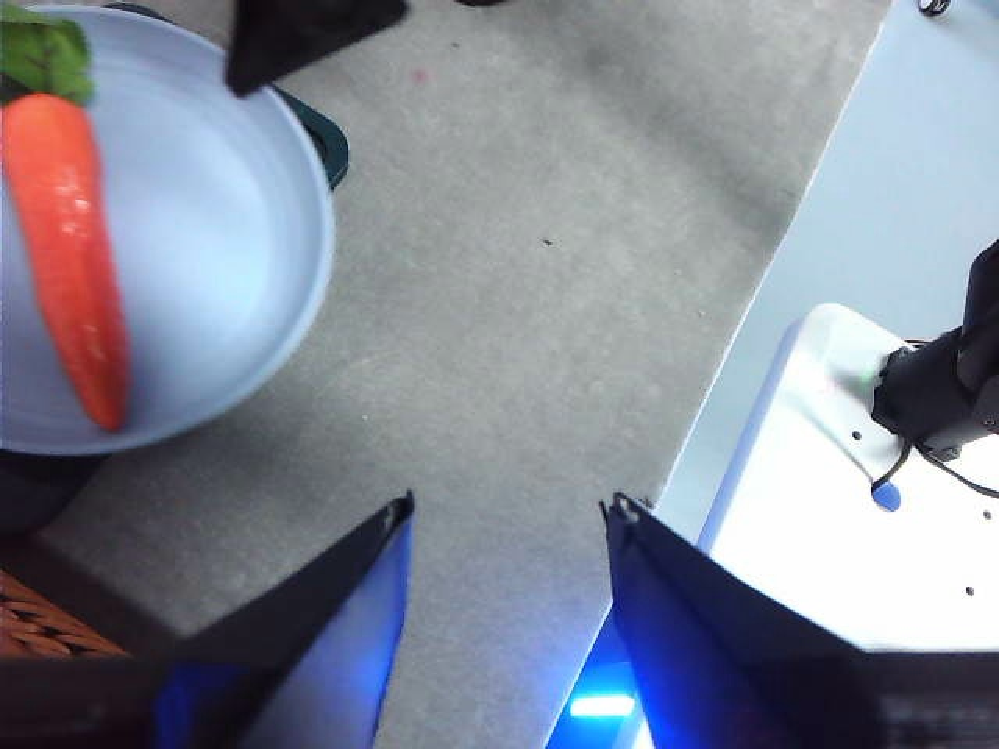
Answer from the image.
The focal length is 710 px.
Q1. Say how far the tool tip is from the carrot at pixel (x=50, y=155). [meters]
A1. 0.299 meters.

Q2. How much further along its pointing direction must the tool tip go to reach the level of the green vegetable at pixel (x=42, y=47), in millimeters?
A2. 232 millimeters.

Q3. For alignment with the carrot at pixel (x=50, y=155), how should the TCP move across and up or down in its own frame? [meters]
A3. Left: 0.203 meters / up: 0.053 meters.

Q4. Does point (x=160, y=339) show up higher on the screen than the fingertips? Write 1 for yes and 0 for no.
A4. 1.

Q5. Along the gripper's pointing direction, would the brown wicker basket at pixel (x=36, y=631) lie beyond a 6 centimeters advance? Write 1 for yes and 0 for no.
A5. 1

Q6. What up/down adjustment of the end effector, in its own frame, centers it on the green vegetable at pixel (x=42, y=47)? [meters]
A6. Up: 0.099 meters.

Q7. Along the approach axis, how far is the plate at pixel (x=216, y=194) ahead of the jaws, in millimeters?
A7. 258 millimeters.

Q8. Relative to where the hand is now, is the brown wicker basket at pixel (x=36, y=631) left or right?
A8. Left.

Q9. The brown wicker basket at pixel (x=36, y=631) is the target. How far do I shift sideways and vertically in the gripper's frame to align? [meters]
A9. Left: 0.159 meters / down: 0.092 meters.

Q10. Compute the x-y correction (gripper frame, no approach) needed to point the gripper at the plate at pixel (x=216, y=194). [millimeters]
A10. Left: 151 millimeters / up: 31 millimeters.

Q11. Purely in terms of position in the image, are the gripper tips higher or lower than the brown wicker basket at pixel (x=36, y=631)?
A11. Higher.

